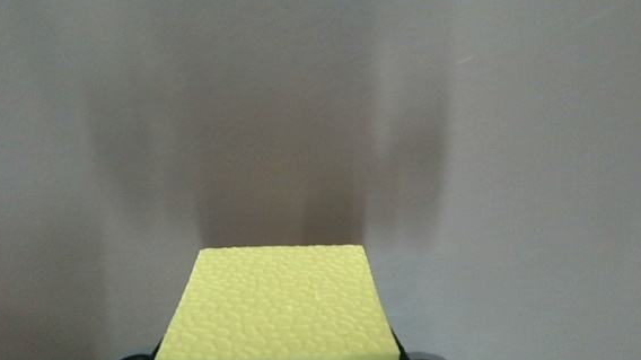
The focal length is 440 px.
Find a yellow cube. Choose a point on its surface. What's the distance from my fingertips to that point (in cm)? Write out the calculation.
Where the fingertips would meet: at (284, 341), depth ≈ 16.4 cm
Yellow cube: at (274, 330), depth ≈ 11.5 cm
Forward = object depth - fingertip depth = 11.5 - 16.4 = -4.9 cm
Right of the fingertips ≈ 0.1 cm
Down from the fingertips ≈ -2.2 cm
Straight-line distance = √(forward² + right² + down²) = √((-4.9)² + 0.1² + (-2.2)²) = 5.4 cm
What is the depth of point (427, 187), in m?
0.181
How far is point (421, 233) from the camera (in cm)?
18.5
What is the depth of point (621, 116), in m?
0.172
